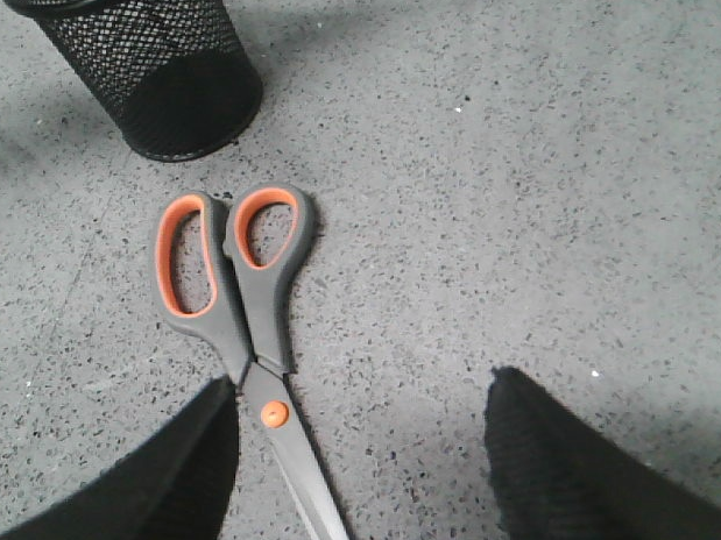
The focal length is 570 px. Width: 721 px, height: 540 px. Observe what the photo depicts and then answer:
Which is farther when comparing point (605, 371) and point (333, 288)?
point (333, 288)

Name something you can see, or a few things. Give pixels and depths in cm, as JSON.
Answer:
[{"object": "orange pivot", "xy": [270, 412], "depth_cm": 22.0}]

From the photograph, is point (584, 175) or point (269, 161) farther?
point (269, 161)

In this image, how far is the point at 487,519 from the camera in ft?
0.64

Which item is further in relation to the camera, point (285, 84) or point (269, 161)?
point (285, 84)

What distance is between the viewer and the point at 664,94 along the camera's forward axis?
10.45 inches

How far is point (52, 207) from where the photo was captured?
0.31 m

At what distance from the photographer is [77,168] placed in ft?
1.05

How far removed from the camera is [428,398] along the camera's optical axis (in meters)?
0.22

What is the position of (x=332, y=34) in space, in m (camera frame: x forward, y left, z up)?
(0.337, 0.017, 0.140)

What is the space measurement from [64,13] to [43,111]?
150mm

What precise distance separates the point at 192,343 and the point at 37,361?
0.07m

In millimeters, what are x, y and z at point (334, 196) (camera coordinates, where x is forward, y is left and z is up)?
(276, 12, 36)

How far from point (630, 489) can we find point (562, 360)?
14.9 cm

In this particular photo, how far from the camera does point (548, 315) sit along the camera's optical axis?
22.4 centimetres

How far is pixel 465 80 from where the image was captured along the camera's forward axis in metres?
0.30

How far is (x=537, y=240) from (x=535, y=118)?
7.0 cm

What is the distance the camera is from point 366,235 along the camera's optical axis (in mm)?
261
